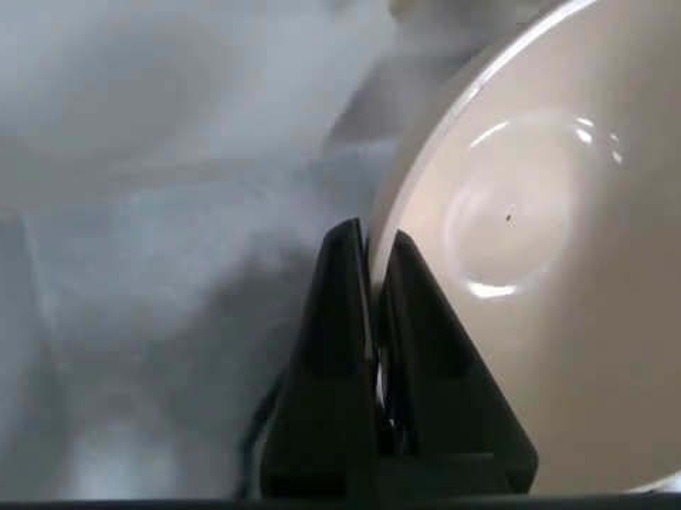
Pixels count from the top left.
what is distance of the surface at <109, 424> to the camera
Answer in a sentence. The camera is separated from the surface at <109, 424> by 710mm.
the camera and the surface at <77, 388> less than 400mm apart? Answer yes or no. no
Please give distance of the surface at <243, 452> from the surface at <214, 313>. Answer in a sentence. distance from the surface at <243, 452> to the surface at <214, 313> is roughly 235mm
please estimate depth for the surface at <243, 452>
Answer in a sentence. The range from the camera to the surface at <243, 452> is 756mm.
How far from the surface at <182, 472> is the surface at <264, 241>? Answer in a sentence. The Euclidean distance from the surface at <264, 241> to the surface at <182, 472> measures 397mm.
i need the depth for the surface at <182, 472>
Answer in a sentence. The camera is separated from the surface at <182, 472> by 729mm.
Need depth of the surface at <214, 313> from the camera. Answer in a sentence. From where the picture was taken, the surface at <214, 313> is about 761mm away.
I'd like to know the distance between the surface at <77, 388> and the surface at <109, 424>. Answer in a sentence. The vector from the surface at <77, 388> to the surface at <109, 424> has a length of 75mm.
